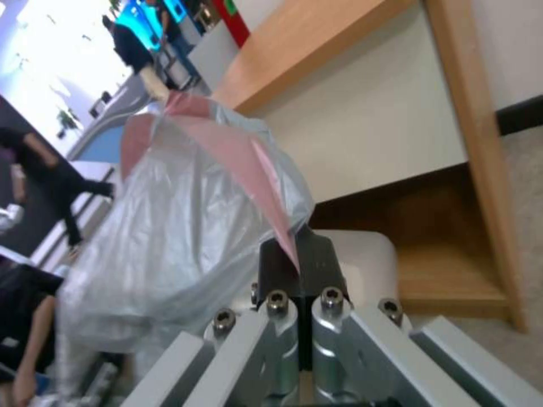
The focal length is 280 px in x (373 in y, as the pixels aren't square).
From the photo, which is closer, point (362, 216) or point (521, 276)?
point (521, 276)

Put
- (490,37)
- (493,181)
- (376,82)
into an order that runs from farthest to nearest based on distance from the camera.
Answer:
(490,37), (493,181), (376,82)

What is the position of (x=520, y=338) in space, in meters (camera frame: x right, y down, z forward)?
(0.387, 0.158, 0.425)

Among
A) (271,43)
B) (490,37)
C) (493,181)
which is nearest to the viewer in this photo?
(493,181)

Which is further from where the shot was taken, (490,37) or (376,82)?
(490,37)

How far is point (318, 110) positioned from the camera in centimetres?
34.4

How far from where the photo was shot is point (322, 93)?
1.075ft

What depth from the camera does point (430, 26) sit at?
0.822 ft

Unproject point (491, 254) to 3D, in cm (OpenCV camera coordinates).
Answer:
(35.4, 6.1, 44.0)

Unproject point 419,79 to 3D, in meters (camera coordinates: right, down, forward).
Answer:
(0.152, -0.096, 0.282)

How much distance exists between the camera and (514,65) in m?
0.556

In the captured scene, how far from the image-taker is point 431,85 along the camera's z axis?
281 mm

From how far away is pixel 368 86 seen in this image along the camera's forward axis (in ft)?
1.001

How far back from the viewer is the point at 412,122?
0.314m

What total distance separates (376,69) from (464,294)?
325 mm

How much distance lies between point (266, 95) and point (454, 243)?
38.8 cm

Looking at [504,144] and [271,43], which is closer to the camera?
[271,43]

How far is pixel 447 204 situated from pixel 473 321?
0.163m

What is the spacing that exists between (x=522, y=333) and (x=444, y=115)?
33.0 cm

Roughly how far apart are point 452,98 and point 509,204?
346mm

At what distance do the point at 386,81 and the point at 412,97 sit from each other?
31mm

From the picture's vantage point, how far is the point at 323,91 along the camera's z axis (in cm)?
32.6

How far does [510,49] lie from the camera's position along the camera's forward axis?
1.776 feet
